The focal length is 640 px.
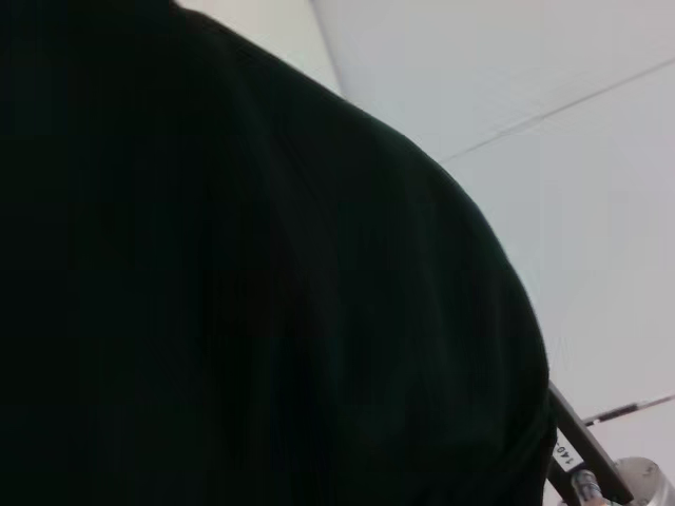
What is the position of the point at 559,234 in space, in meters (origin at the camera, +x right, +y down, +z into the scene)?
(0.282, -0.028, 0.796)

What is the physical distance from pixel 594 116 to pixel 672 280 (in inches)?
9.20

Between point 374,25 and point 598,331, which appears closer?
point 598,331

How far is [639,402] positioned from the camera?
2.311 ft

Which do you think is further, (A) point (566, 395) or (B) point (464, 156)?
(B) point (464, 156)

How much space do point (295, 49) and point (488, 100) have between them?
292 millimetres

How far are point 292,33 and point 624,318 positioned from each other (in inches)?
20.25

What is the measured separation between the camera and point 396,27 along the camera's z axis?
3.220 ft

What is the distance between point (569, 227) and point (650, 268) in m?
0.102

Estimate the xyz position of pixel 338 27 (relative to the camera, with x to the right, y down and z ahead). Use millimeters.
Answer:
(12, -363, 1020)

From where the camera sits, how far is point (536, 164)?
836 mm

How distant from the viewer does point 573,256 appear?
0.781m

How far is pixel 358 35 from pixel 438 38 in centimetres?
12.9

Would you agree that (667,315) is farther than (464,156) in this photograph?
No

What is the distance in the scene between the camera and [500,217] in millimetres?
830

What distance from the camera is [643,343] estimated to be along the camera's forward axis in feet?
2.370

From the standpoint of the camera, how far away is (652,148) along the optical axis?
31.18 inches

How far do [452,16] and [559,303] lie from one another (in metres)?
0.458

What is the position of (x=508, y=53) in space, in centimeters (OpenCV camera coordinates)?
(24.9, -28.5, 90.2)

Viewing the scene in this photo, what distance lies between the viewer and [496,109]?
0.882 metres

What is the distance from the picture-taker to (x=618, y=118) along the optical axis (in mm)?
819
